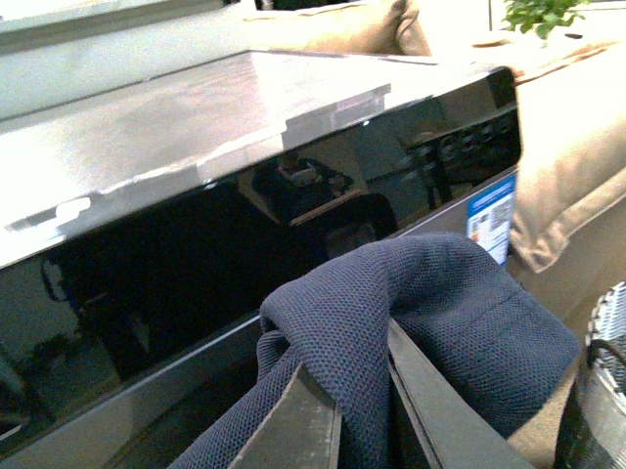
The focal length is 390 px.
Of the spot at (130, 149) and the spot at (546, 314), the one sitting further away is the spot at (130, 149).
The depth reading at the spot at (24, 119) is 52 cm.
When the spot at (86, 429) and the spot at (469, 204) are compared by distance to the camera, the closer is the spot at (86, 429).
